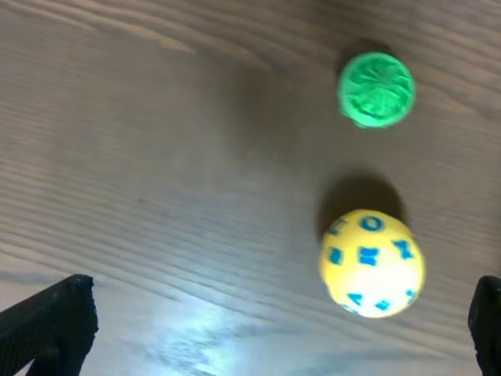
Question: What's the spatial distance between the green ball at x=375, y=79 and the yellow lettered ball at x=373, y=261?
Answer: 12.3 centimeters

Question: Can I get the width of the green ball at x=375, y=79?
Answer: 5.3 centimeters

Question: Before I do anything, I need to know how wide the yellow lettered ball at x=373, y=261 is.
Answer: 5.9 centimeters

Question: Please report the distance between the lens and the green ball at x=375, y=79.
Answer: 27.1 centimeters

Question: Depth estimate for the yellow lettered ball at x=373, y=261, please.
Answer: 22.7 centimeters

